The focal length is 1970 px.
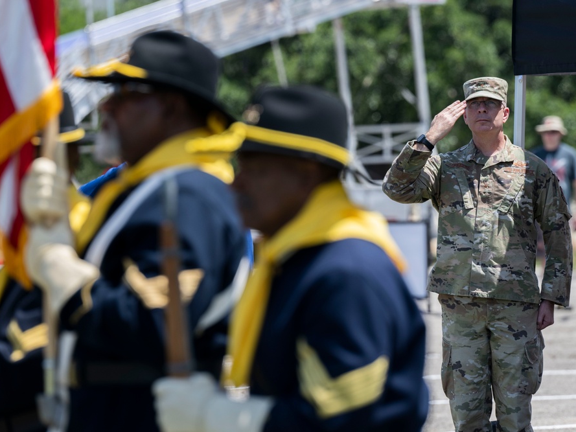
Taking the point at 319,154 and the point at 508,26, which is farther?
the point at 508,26

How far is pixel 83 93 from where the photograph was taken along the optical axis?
3387 cm

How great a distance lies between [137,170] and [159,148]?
0.34 feet

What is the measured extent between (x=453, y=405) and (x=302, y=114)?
6568mm

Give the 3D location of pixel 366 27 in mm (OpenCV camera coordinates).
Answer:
(2031, -4885, 51002)

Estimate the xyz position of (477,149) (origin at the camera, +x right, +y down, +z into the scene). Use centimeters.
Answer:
(112, -39, 1169)

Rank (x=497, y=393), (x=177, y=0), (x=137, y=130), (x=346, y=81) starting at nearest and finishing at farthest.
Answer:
(x=137, y=130) → (x=497, y=393) → (x=177, y=0) → (x=346, y=81)

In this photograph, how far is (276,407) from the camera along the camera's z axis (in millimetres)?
4859

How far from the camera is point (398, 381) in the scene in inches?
193

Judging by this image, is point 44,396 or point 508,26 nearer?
point 44,396

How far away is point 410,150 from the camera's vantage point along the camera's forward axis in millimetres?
11344

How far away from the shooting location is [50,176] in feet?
18.5

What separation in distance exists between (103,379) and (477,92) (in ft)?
20.4

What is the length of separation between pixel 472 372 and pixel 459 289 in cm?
49

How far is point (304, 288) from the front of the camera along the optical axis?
16.0 ft

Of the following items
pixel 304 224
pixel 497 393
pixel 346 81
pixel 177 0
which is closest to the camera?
pixel 304 224

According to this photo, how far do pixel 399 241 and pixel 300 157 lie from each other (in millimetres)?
17551

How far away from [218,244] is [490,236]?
6.01 metres

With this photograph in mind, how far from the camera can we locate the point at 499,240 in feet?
37.4

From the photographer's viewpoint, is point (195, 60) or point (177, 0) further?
point (177, 0)

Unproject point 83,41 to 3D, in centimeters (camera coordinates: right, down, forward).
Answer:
(-374, -320, 3600)

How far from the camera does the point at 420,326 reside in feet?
16.9

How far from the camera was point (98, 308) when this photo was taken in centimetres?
546
